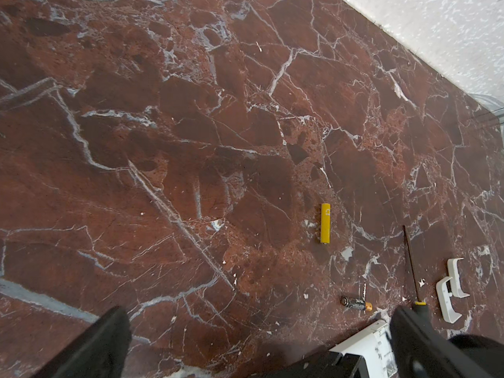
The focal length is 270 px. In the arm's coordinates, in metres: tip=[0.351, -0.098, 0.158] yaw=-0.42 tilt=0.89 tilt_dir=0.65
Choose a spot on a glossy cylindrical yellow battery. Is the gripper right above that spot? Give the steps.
Glossy cylindrical yellow battery: pixel (325, 205)
Where the gripper would land: (165, 285)
Gap right in the picture: about 0.174 m
Gap up in the picture: about 0.073 m
Picture right, in the arm's axes = (cos(yaw), sin(yaw)) = (cos(-0.42), sin(-0.42)) = (0.913, -0.408)
Picture up, in the arm's axes = (-sin(yaw), cos(yaw)) = (0.408, 0.913)
Move = gap right * picture right + gap up * picture up = 0.174 * (0.913, -0.408) + 0.073 * (0.408, 0.913) = (0.189, -0.004) m
Target = tip + move = (0.351, -0.098) + (0.189, -0.004) = (0.540, -0.102) m
Distance to move = sqrt(0.189^2 + (-0.004)^2) = 0.189 m
Lined up (within 0.02 m)? 0.189 >= 0.02, so no
